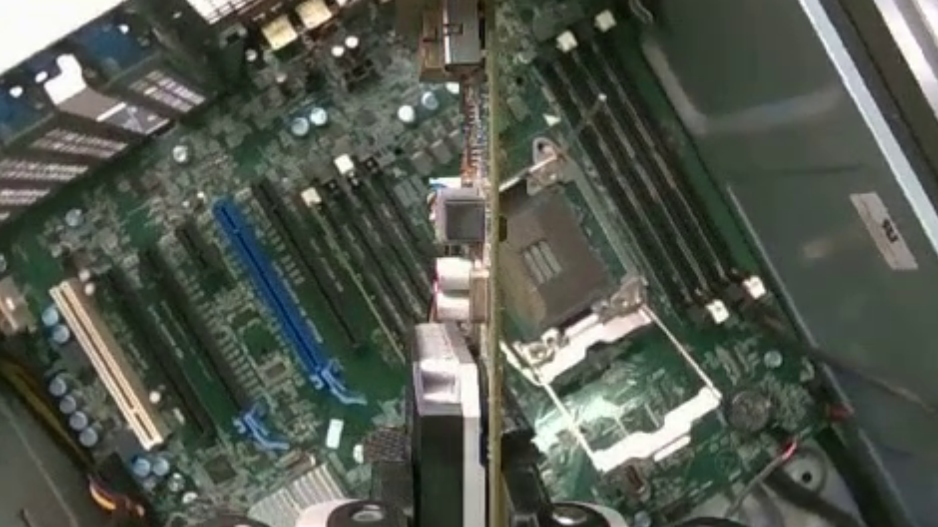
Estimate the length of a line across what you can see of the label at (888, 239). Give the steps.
True span ~ 3.1 cm
Endpoints: (862, 194), (907, 270)
Apparent span = sqrt((907 - 862)**2 + (270 - 194)**2) = 88 px
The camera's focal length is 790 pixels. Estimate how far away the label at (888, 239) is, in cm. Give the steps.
Depth = focal length * true span / apparent span = 790 * 3.1 / 88 = 27.8 cm
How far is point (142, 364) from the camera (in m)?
0.368
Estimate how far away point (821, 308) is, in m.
0.348
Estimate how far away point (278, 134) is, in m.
0.370
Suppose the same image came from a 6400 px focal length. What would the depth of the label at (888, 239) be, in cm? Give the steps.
Depth = focal length * true span / apparent span = 6400 * 3.1 / 88 = 225.5 cm
